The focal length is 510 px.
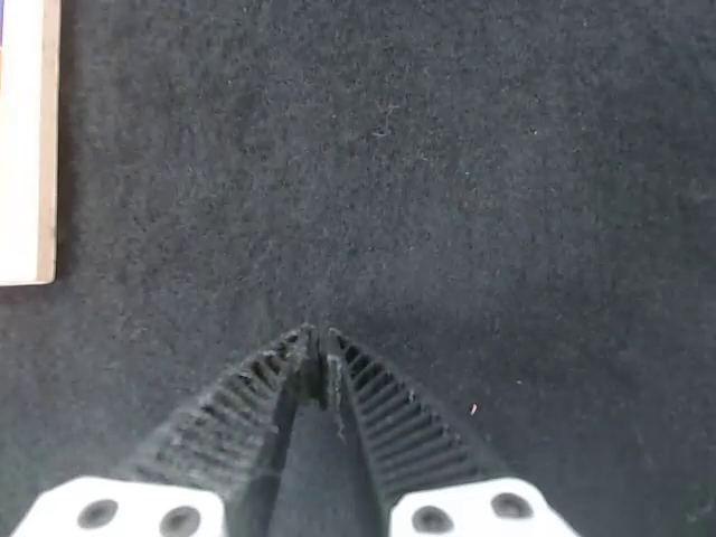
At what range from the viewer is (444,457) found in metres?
0.088

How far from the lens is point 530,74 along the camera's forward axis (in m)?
0.148

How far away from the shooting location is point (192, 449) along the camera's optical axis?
0.087 m

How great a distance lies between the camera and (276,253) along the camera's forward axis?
0.484 ft

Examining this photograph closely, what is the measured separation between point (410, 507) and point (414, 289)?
0.078 meters

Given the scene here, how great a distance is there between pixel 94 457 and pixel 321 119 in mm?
113

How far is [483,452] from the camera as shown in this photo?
0.291ft

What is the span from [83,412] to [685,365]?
0.558 feet

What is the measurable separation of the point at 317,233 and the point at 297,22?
0.062 m

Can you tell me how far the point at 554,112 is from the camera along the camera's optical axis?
0.485ft

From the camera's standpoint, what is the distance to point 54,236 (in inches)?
5.79

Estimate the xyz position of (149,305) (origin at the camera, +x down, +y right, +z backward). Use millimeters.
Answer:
(13, -59, -148)

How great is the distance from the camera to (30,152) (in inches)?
5.62

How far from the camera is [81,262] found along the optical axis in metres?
0.148

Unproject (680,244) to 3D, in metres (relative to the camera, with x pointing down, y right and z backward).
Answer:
(-0.005, 0.095, -0.147)

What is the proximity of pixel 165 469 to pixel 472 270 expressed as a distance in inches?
3.82

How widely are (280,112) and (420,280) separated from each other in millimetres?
64

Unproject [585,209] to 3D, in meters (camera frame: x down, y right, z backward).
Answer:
(-0.015, 0.068, -0.147)
